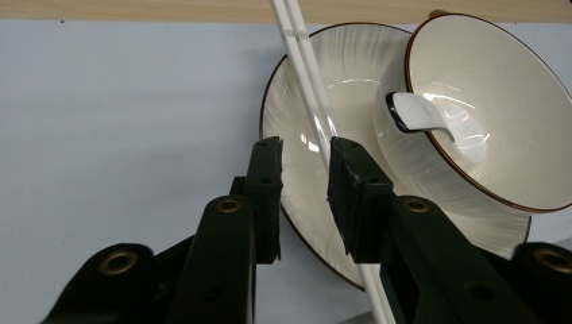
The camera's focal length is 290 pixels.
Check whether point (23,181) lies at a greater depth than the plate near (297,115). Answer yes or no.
no
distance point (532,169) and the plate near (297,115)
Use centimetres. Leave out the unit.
13.8
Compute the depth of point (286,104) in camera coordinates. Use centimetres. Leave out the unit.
18.2
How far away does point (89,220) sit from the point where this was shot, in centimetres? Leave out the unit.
14.2
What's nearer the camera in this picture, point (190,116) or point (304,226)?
point (304,226)
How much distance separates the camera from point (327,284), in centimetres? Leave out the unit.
16.4
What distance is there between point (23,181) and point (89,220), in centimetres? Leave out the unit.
3.6
